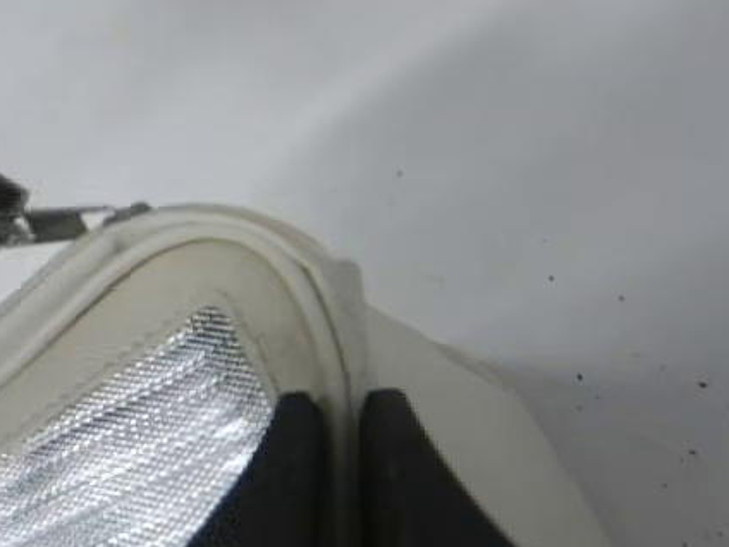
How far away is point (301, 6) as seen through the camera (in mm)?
301

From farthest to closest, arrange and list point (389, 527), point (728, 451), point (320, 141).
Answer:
point (320, 141) > point (728, 451) > point (389, 527)

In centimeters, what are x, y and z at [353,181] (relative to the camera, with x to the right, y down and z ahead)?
(-0.4, -2.9, 27.0)

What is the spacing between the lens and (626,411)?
21.4 cm

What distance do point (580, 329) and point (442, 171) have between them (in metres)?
0.07

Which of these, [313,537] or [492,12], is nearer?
[313,537]

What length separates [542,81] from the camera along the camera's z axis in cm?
25.2

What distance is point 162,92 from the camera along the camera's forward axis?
31.9 cm

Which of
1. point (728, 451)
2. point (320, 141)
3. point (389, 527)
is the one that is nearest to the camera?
point (389, 527)

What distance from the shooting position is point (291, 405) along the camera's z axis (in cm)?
11.1

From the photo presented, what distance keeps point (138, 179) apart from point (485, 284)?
143 millimetres

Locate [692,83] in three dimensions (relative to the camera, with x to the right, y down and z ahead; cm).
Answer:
(8.9, -5.1, 23.2)

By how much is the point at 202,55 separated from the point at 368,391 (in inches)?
8.96

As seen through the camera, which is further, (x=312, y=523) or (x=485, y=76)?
(x=485, y=76)

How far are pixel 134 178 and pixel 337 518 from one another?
0.23 m

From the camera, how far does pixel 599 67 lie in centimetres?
24.5

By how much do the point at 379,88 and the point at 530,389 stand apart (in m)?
0.11

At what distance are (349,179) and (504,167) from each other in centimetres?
5.1

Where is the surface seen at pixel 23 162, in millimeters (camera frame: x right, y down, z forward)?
(-138, -45, 341)

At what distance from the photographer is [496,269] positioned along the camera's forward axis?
24.0 cm

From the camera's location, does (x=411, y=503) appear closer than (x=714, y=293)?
Yes

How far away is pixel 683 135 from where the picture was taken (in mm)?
229

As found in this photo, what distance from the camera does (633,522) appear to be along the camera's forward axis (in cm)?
20.6
